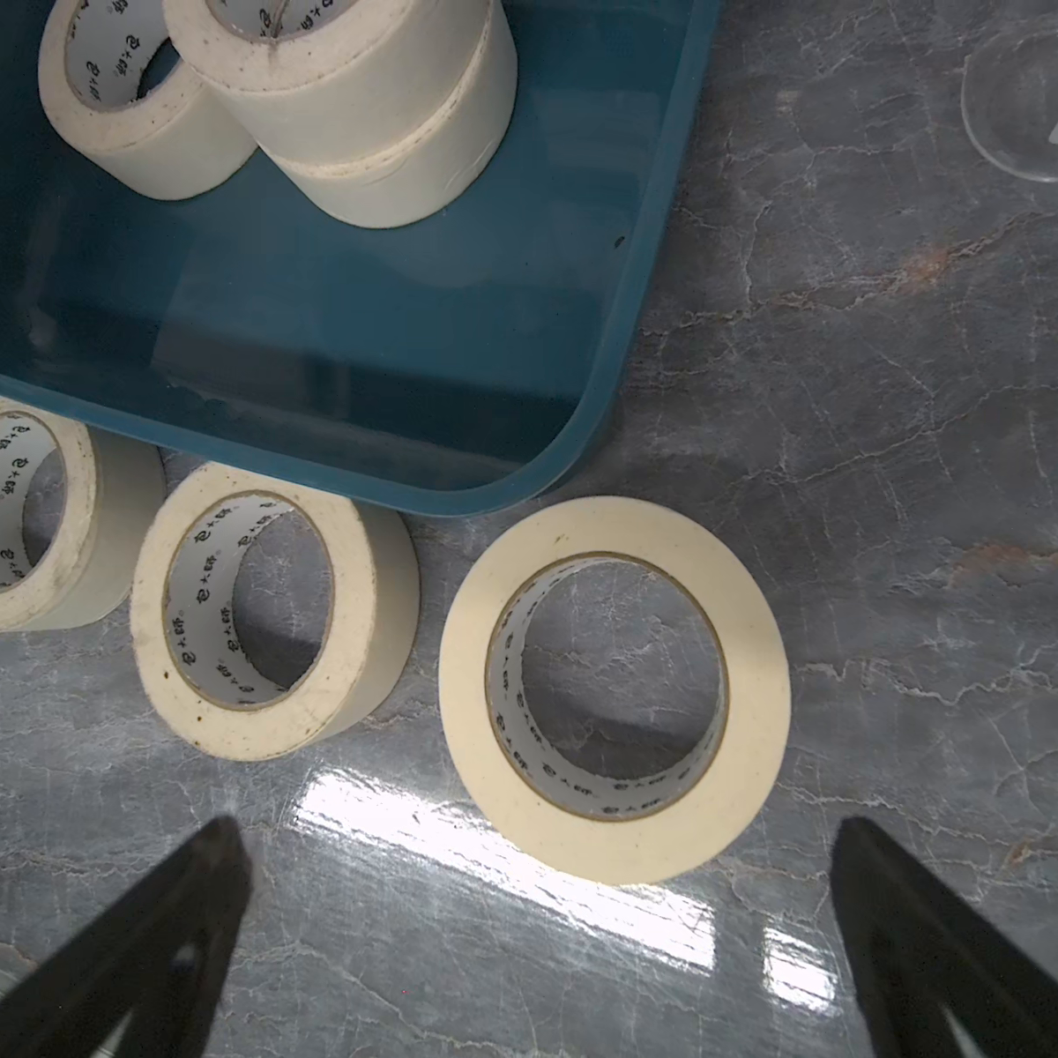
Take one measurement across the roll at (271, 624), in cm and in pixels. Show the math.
Actual span: about 11.9 cm
Edge pixels: (132, 588), (406, 659)
Span in the image = sqrt((406 - 132)^2 + (659 - 588)^2) = 283 px
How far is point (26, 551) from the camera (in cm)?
32.0
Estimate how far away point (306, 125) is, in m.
0.214
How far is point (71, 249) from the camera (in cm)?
32.4
